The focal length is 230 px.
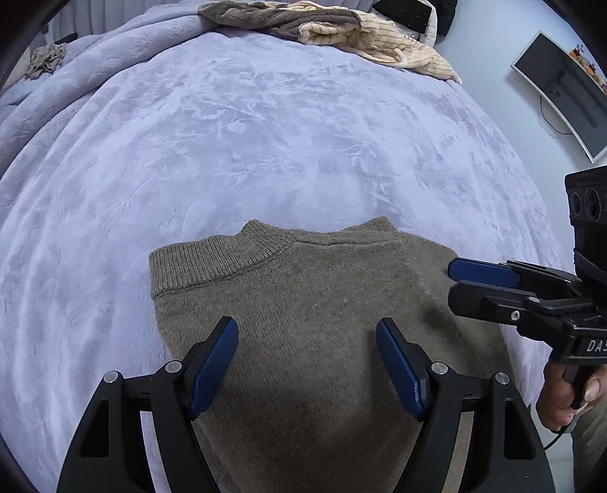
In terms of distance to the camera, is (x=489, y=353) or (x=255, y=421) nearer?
(x=255, y=421)

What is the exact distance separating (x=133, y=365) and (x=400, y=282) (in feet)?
0.577

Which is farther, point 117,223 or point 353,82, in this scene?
point 353,82

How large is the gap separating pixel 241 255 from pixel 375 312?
8.4cm

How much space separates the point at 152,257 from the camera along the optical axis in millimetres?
115

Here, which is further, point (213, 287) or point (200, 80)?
point (200, 80)

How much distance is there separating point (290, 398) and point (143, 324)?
9.8cm

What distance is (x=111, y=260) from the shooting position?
4.94 inches

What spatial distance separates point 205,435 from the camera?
85mm

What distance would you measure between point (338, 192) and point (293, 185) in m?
0.041

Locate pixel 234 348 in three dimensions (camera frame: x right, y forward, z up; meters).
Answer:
(-0.033, 0.101, -0.042)

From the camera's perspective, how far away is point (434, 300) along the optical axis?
0.436 feet

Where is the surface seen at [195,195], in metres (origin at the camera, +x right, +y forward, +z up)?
(-0.085, 0.163, 0.049)

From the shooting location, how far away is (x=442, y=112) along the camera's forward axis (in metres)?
0.357

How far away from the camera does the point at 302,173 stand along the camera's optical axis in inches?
7.79

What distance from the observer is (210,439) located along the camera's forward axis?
83mm

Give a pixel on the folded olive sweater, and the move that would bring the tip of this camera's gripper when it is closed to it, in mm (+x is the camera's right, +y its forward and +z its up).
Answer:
(303, 303), offset (-1, -4, 11)

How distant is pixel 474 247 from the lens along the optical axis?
0.697 feet
